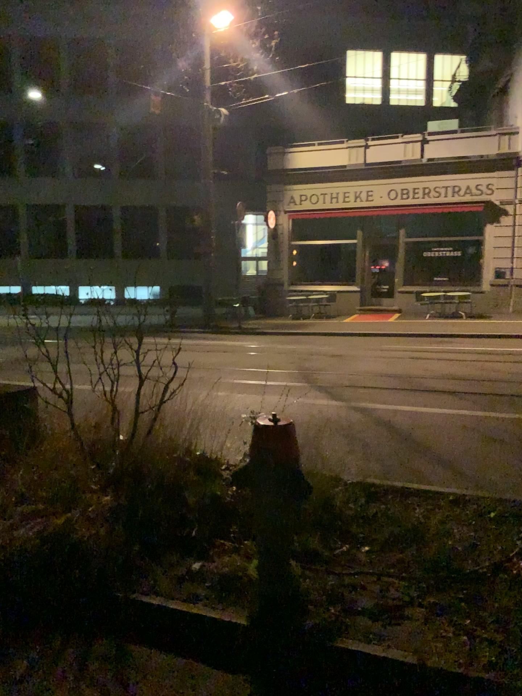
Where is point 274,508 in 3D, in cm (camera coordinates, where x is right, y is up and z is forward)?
(6, -69, 240)

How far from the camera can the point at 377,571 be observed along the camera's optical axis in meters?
2.63

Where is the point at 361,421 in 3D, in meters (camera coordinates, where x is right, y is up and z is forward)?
(0.62, -0.49, 3.52)

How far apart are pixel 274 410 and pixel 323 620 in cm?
141

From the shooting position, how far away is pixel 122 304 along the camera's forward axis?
3400mm

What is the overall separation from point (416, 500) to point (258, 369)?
1.19 m

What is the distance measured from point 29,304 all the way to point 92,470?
1.03 metres

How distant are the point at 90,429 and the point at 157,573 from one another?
1.36 m

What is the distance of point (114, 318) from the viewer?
3.48 m

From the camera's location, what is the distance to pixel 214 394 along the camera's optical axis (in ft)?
12.1

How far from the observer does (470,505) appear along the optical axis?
3145 millimetres

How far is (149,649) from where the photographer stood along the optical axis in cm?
233

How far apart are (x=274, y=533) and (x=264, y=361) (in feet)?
4.38

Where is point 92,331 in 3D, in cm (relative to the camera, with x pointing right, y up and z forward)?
(-103, 5, 356)

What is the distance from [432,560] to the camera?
2.69m

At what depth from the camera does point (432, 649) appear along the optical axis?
2.15 meters

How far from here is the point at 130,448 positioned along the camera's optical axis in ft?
11.6
